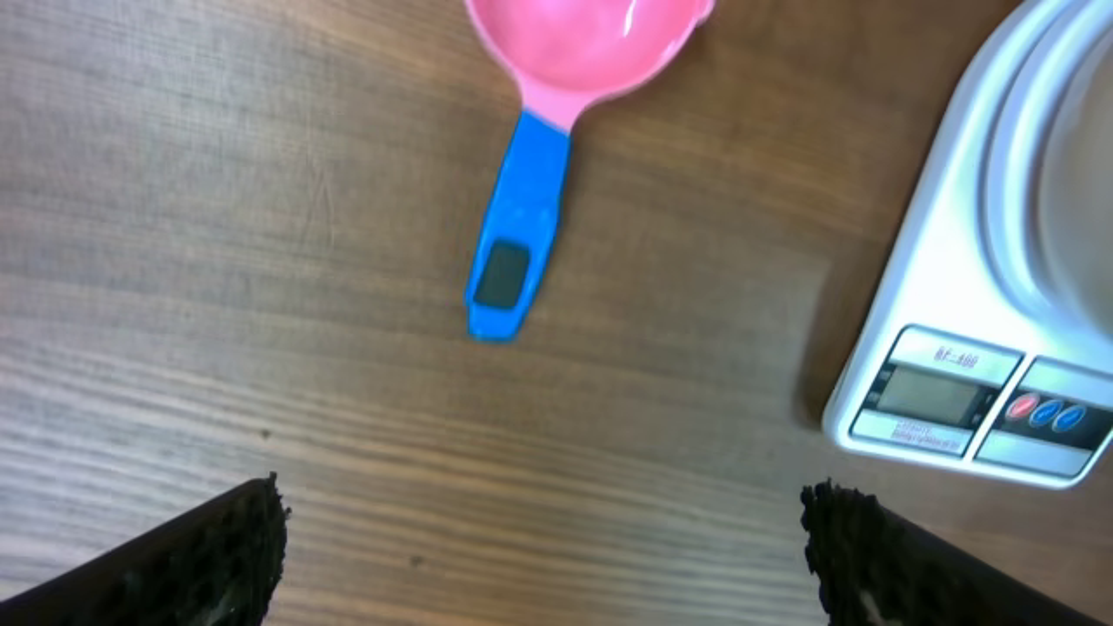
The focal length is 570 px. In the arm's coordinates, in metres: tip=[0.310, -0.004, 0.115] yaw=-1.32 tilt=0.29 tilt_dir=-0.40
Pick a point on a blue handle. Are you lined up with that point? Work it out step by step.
Blue handle: at (524, 209)
Where the gripper would land: (498, 334)
Offset right in the picture ~ 0.009 m
Offset up in the picture ~ 0.046 m
Picture right, in the arm's axes = (cos(yaw), sin(yaw)) = (cos(-1.32), sin(-1.32)) = (0.248, -0.969)
Picture up, in the arm's axes = (-sin(yaw), cos(yaw)) = (0.969, 0.248)
Move = offset right * picture right + offset up * picture up = 0.009 * (0.248, -0.969) + 0.046 * (0.969, 0.248) = (0.047, 0.003) m
New position = tip + move = (0.310, -0.004) + (0.047, 0.003) = (0.357, -0.001) m
Distance to move = sqrt(0.047**2 + 0.003**2) = 0.047 m
Lined up (within 0.02 m)? 0.047 >= 0.02, so no
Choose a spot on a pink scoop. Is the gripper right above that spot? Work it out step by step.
Pink scoop: at (581, 49)
Where the gripper would land: (498, 334)
Offset right in the picture ~ 0.030 m
Offset up in the picture ~ 0.101 m
Picture right, in the arm's axes = (cos(yaw), sin(yaw)) = (cos(-1.32), sin(-1.32)) = (0.248, -0.969)
Picture up, in the arm's axes = (-sin(yaw), cos(yaw)) = (0.969, 0.248)
Move = offset right * picture right + offset up * picture up = 0.030 * (0.248, -0.969) + 0.101 * (0.969, 0.248) = (0.105, -0.004) m
New position = tip + move = (0.310, -0.004) + (0.105, -0.004) = (0.415, -0.008) m
Distance to move = sqrt(0.105**2 + (-0.004)**2) = 0.105 m
Lined up (within 0.02 m)? 0.105 >= 0.02, so no
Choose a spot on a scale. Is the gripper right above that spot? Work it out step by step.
Scale: at (971, 393)
Where the gripper would land: (498, 334)
Offset right in the picture ~ 0.206 m
Offset up in the picture ~ -0.033 m
Picture right, in the arm's axes = (cos(yaw), sin(yaw)) = (cos(-1.32), sin(-1.32)) = (0.248, -0.969)
Picture up, in the arm's axes = (-sin(yaw), cos(yaw)) = (0.969, 0.248)
Move = offset right * picture right + offset up * picture up = 0.206 * (0.248, -0.969) + (-0.033) * (0.969, 0.248) = (0.019, -0.208) m
New position = tip + move = (0.310, -0.004) + (0.019, -0.208) = (0.329, -0.212) m
Distance to move = sqrt(0.019**2 + (-0.208)**2) = 0.209 m
Lined up (within 0.02 m)? 0.209 >= 0.02, so no
